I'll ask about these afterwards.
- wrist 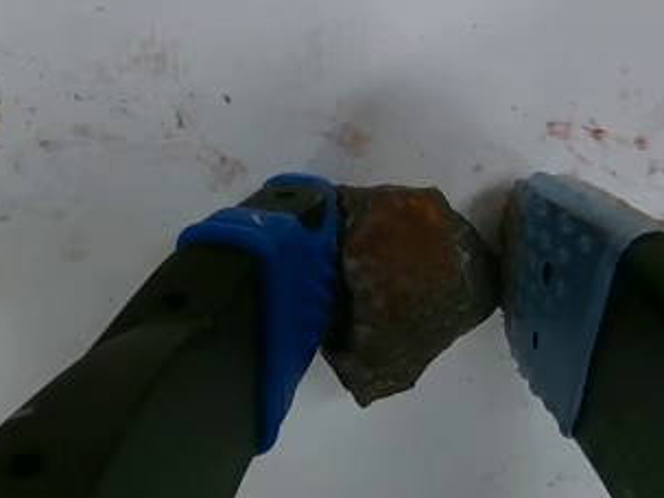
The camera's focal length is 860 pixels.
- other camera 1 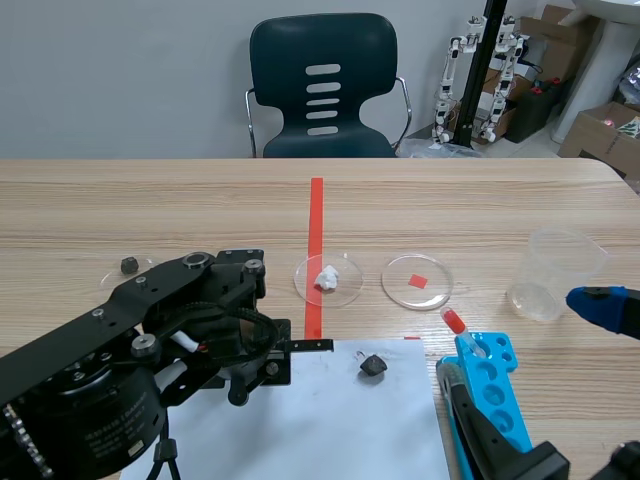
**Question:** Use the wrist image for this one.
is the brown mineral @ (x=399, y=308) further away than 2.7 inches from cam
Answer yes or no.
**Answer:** yes

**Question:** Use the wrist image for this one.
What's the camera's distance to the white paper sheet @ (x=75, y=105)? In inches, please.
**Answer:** The depth of the white paper sheet @ (x=75, y=105) is 4.5 inches.

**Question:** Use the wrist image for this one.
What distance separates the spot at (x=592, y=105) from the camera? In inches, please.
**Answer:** The scene depth at the spot at (x=592, y=105) is 4.4 inches.

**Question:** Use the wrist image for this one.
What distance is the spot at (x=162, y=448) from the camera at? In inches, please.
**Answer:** Seen from the camera, the spot at (x=162, y=448) lies at a depth of 3.4 inches.

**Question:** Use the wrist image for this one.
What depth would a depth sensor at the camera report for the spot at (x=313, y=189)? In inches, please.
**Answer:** The spot at (x=313, y=189) appears at a camera distance of 4.7 inches.

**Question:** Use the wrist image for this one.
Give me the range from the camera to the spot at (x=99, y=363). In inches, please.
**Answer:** The image puts the spot at (x=99, y=363) at a depth of 3.5 inches.

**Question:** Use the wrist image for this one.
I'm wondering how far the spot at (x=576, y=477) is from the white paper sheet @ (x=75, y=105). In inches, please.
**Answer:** In the real scene, the white paper sheet @ (x=75, y=105) and the spot at (x=576, y=477) are separated by 3.6 inches, point to point.

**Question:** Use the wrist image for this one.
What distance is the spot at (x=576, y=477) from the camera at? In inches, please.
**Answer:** The z-distance from the camera to the spot at (x=576, y=477) is 5.3 inches.

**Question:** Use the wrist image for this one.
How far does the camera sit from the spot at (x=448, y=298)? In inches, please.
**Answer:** The distance from the camera to the spot at (x=448, y=298) is 5.0 inches.

